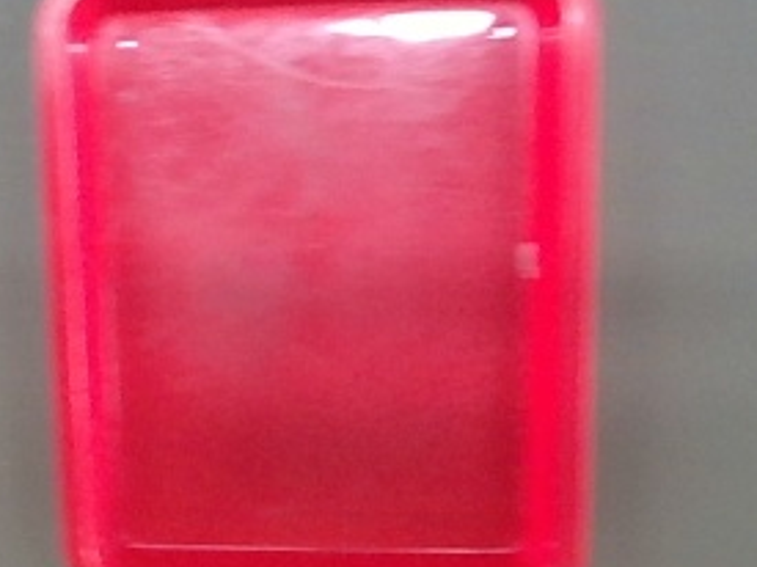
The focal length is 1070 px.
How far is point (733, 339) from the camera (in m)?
0.530
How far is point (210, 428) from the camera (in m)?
0.562
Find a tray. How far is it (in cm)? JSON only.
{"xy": [320, 161], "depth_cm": 53.7}
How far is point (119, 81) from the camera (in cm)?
54.3
